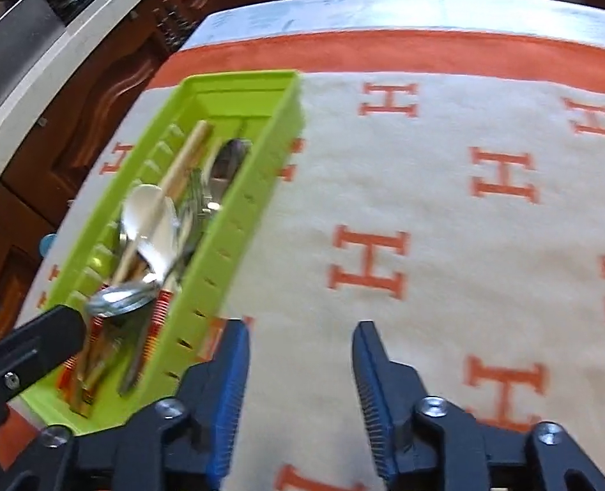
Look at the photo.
What is the Euclidean distance between the spot at pixel <499, 421> and the spot at pixel <540, 287>?
A) 81mm
B) 47mm
Answer: A)
How far off is the spot at pixel <535, 55> from whoever took this picture?
A) 105mm
B) 63mm
C) 174mm
D) 287mm
Answer: D)
Depth-wise, the spot at pixel <499, 421> or the spot at pixel <215, 129>: which comes first?
A) the spot at pixel <215, 129>
B) the spot at pixel <499, 421>
Answer: B)
Find the depth of the spot at pixel <239, 66>.
A) 388mm
B) 1730mm
C) 184mm
D) 819mm
Answer: A)
Which would the camera see as farther away: the spot at pixel <321, 380> or the spot at pixel <440, 178>?
A) the spot at pixel <321, 380>
B) the spot at pixel <440, 178>
Answer: B)
How far does the camera sit from the spot at pixel <540, 287>?
A) 197mm
B) 77mm
C) 123mm
Answer: A)
